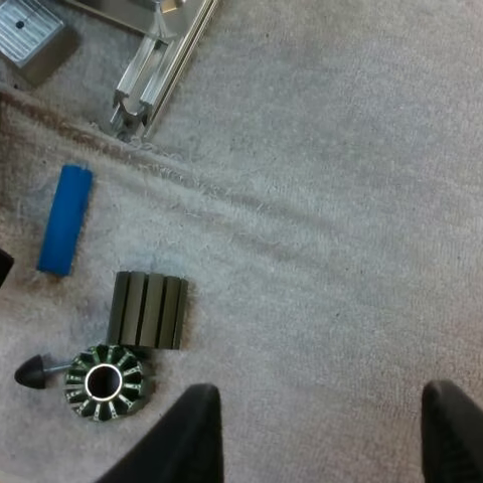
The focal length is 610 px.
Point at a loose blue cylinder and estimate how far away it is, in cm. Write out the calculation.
Pixel: (64, 217)
Edge pixels: (52, 273), (80, 165)
Span in the image = sqrt((80 - 52)^2 + (273 - 165)^2) = 112 px
Real span: about 6.6 cm
Distance from the camera = focal length * real span / span in the image = 610 * 6.6 / 112 = 35.9 cm
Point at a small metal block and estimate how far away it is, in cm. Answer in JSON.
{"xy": [19, 30], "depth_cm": 36.4}
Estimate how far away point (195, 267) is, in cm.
37.2
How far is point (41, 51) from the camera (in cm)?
36.5
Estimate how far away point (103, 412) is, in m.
0.32
